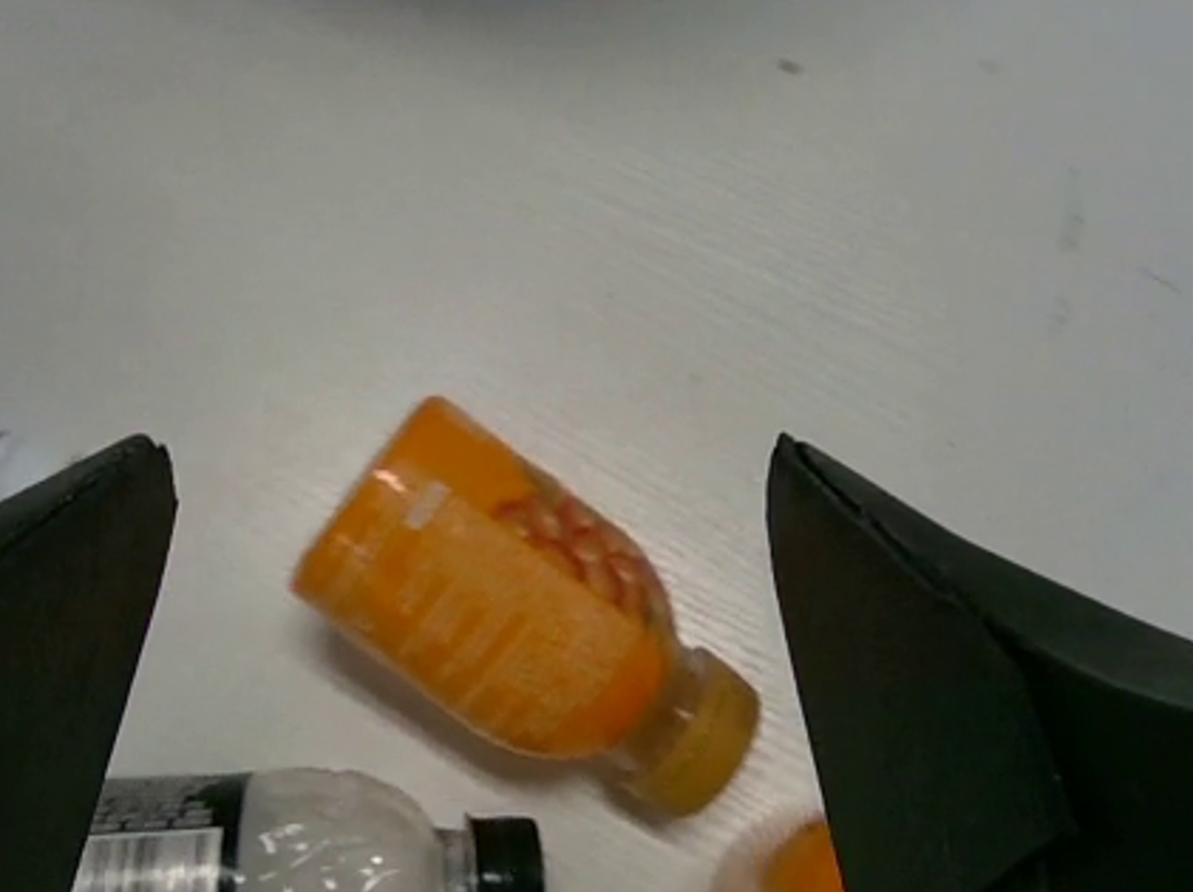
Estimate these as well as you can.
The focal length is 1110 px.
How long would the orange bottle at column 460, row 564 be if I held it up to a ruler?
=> about 11.5 cm
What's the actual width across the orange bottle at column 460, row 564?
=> about 5.9 cm
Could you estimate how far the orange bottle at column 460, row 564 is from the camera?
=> about 25.5 cm
